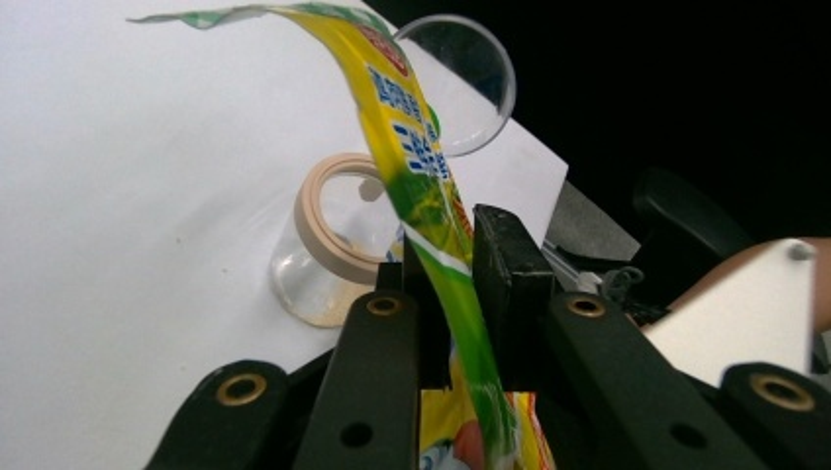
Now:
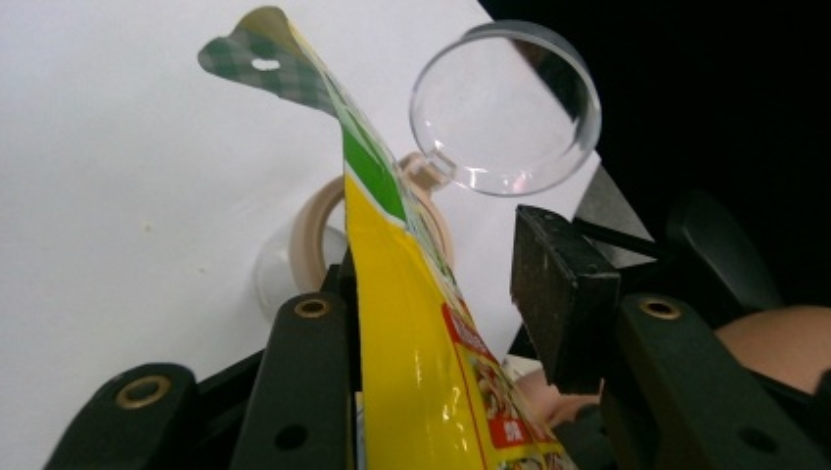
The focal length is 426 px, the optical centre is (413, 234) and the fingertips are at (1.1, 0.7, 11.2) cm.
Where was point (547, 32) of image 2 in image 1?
[465, 17]
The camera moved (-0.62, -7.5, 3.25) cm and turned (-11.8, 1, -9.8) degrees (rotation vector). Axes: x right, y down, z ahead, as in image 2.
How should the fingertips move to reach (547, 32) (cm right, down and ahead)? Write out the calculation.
Match in image 1: (465, 17)
Lens distortion: small
With the camera's turn undone = (465, 17) rotated by (11.8, -1, 9.8) degrees = (513, -93)
Shift in y = -93 - 32 = -125 px
Pixels from centre = -93 - 234 = -327 px
Depth = (focal length * move down - pixels from centre * move ahead) / shift = (426 * (-7.5) - (-327) * 3.25) / (-125) = (-3195 - (-1062.75)) / (-125) = -2132.25 / (-125) = 17.1 cm
Right of the camera = (x - centre x) * depth / focal length = (547 - 413) * 17.1 / 426 = 5.4 cm
Down from the camera = (y - centre y) * depth / focal length = (32 - 234) * 17.1 / 426 = -8.1 cm
From the fingertips = (right, down, depth) - fingertips = (5.4, -8.1, 17.1) - (1.1, 0.7, 11.2) = (4.3, -8.8, 5.9) cm
Is that point where the fingertips would close? no
